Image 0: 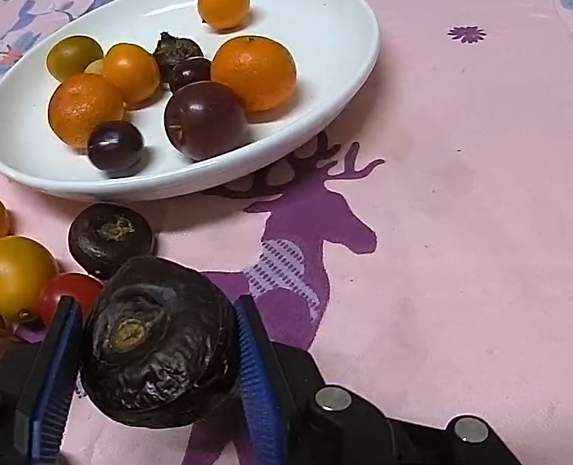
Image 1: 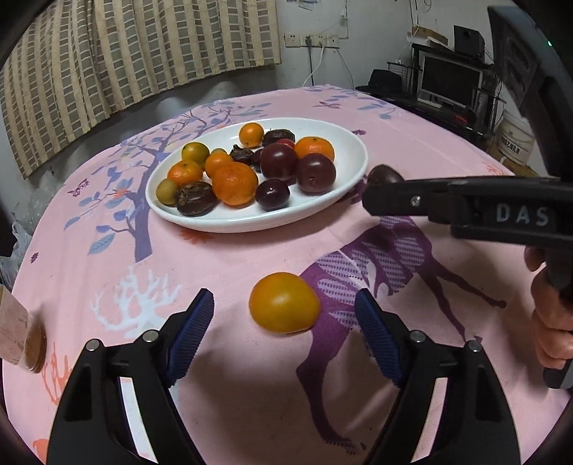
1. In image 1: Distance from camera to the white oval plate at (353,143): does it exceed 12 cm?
Yes
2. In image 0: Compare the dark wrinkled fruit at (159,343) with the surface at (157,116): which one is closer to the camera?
Comparing the dark wrinkled fruit at (159,343) and the surface at (157,116), the smaller distance from the camera belongs to the dark wrinkled fruit at (159,343).
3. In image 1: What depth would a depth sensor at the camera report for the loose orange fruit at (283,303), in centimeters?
The z-distance from the camera to the loose orange fruit at (283,303) is 11.6 cm.
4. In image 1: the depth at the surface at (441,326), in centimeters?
Measured from the camera, the surface at (441,326) is 11.5 cm away.
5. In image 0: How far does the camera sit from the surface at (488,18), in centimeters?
The scene depth at the surface at (488,18) is 29.1 cm.
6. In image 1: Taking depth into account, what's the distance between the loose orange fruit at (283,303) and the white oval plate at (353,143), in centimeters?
The white oval plate at (353,143) lies at a distance from the loose orange fruit at (283,303) of about 21.1 cm.
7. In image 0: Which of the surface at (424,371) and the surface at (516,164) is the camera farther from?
As for the surface at (424,371) and the surface at (516,164), the farther away is the surface at (516,164).
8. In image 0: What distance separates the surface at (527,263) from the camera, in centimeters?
In camera coordinates, the surface at (527,263) has a depth of 17.6 cm.
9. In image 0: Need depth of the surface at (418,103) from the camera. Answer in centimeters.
Looking through the camera, the surface at (418,103) is about 24.7 cm away.
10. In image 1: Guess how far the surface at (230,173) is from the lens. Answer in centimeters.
The surface at (230,173) appears at a camera distance of 18.8 cm.
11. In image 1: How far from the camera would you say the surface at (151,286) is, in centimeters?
The camera sees the surface at (151,286) at a depth of 15.8 cm.
